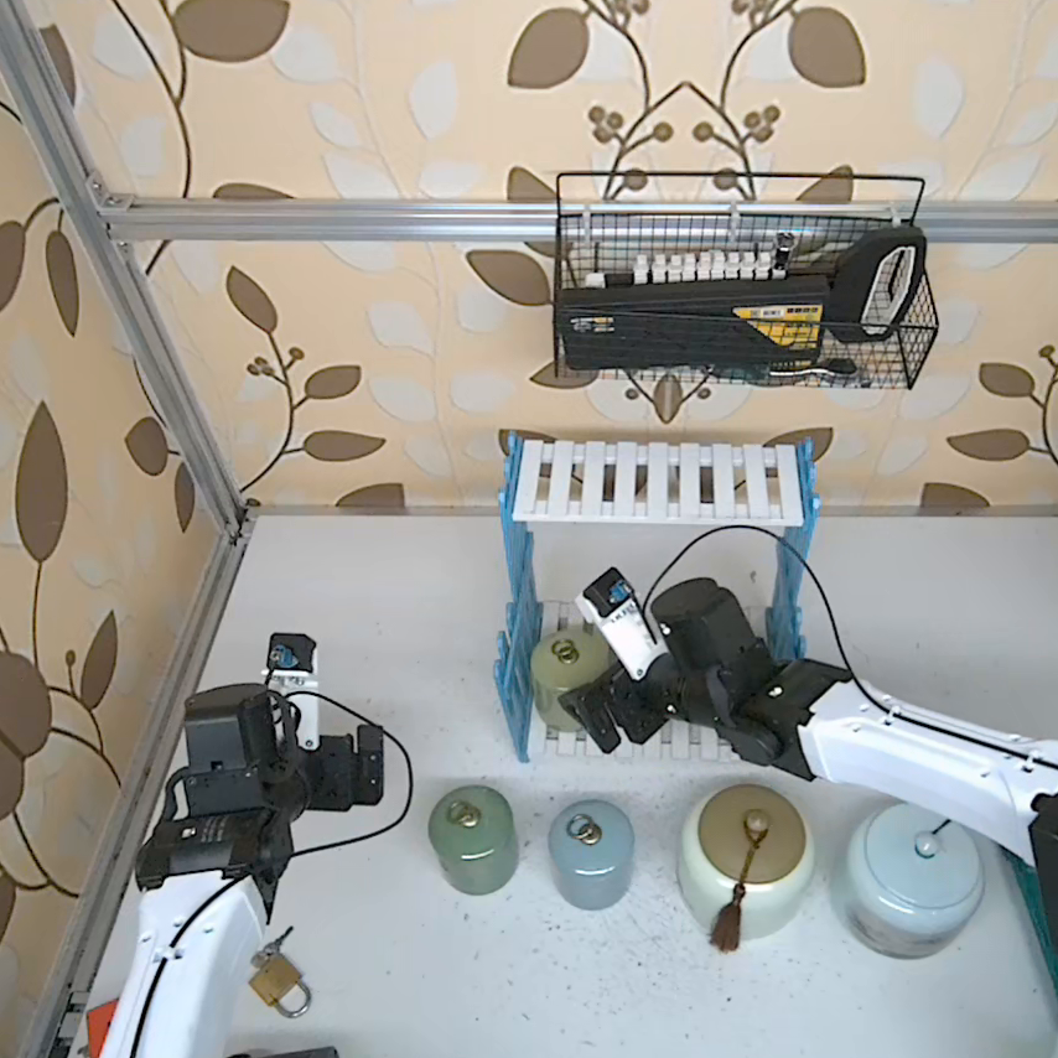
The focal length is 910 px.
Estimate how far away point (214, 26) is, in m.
0.82
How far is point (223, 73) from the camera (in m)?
0.85
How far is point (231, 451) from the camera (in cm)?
120.3
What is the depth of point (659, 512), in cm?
85.3
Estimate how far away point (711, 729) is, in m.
0.69
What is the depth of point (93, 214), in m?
0.92
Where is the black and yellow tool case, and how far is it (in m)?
(872, 295), 0.884 m
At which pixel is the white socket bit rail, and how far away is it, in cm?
(649, 270), 84.5 cm
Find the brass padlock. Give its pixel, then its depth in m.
(280, 973), 0.851 m
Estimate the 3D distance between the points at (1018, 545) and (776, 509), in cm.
51.3
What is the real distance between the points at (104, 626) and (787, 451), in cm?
75.0
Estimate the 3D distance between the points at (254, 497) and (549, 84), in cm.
68.8
